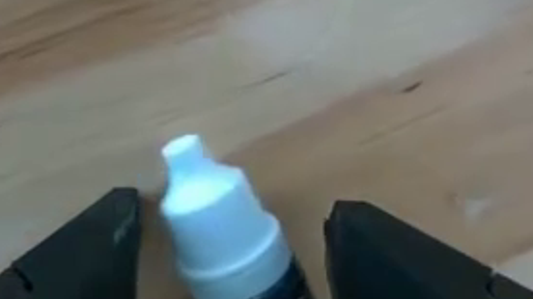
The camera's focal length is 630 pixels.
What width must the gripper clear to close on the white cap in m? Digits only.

0.014

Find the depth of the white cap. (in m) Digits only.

0.098

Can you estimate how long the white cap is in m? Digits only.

0.028

